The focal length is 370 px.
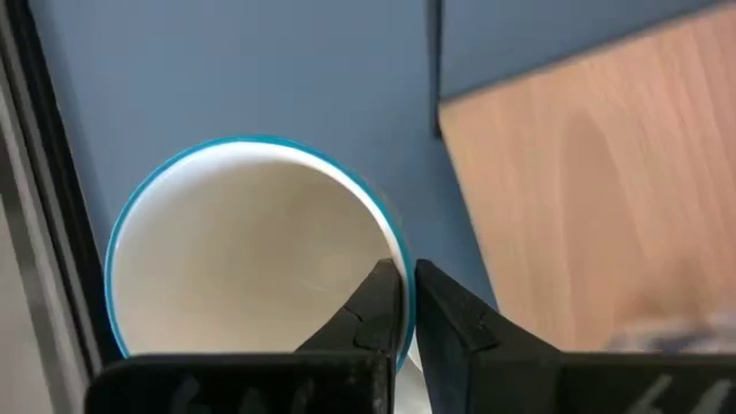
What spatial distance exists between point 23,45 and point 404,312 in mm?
337

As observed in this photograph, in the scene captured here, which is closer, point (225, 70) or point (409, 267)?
point (409, 267)

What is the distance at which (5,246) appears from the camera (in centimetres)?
27.4

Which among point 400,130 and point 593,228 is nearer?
point 593,228

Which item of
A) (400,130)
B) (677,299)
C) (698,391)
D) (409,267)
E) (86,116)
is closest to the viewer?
(698,391)

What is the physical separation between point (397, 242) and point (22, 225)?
12.14 inches

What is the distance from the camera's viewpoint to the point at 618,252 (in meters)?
0.174

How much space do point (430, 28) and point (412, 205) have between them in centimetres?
10.9

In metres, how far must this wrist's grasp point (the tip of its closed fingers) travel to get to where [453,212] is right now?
0.127

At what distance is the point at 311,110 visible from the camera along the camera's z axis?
0.788ft

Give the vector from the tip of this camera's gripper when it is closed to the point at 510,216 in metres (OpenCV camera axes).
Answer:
(0.057, -0.016, 0.071)

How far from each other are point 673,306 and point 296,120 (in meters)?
0.227

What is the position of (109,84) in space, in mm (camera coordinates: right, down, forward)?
(-185, -89, 261)

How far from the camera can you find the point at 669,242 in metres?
0.171

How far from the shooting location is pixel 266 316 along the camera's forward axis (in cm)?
14.4

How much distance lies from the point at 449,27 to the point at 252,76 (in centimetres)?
13.0

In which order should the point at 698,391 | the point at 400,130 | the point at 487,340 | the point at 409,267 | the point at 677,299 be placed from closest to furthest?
1. the point at 698,391
2. the point at 487,340
3. the point at 409,267
4. the point at 677,299
5. the point at 400,130

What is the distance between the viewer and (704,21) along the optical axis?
16.9cm

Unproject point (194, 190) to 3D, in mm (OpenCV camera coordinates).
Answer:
(-55, -6, 116)

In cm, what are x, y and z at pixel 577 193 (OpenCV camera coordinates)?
(9.9, -0.8, 17.7)

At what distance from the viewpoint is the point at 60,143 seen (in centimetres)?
26.4

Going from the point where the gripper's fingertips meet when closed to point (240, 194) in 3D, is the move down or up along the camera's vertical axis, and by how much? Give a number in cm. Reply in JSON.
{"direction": "up", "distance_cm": 2.4}

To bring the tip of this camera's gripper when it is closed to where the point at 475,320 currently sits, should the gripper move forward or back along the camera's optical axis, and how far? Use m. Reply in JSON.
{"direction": "back", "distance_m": 0.041}

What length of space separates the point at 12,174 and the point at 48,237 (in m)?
0.054

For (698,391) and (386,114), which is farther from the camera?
(386,114)

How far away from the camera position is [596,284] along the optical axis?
6.92 inches

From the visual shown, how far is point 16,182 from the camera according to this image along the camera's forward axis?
0.260 m
